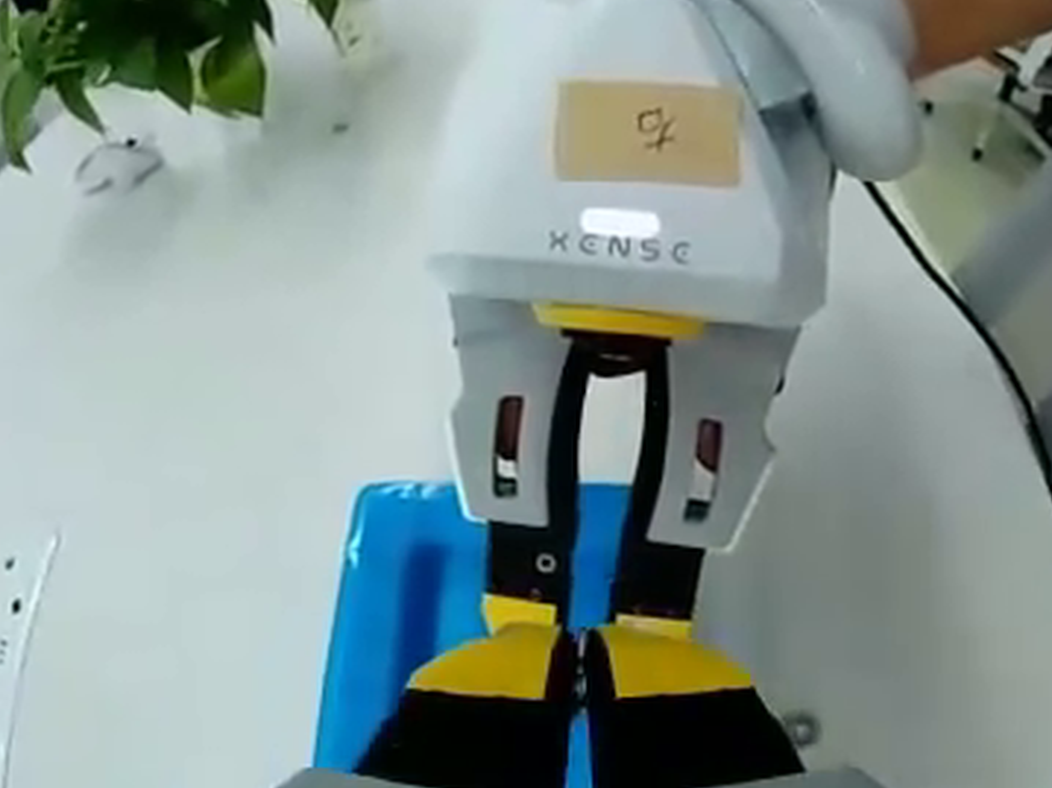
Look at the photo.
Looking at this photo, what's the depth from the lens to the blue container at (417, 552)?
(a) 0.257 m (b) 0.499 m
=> a
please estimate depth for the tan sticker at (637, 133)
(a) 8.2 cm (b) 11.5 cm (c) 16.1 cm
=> a
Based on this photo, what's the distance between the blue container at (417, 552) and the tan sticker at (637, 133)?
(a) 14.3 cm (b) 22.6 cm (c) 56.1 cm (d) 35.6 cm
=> b
